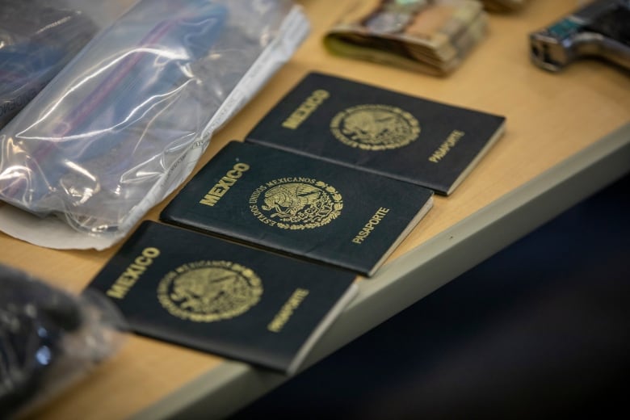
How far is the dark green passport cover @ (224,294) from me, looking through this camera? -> The dark green passport cover @ (224,294) has a depth from the camera of 62.5 cm.
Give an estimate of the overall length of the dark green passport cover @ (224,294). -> The span of the dark green passport cover @ (224,294) along its longest direction is 11.2 cm.
